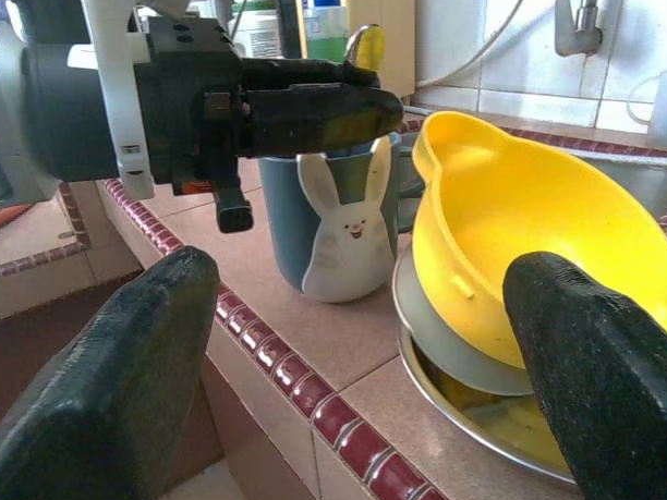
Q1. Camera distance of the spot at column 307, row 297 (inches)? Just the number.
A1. 11.2

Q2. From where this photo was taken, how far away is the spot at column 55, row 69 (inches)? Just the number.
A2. 5.4

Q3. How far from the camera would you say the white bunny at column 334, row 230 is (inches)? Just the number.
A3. 9.3

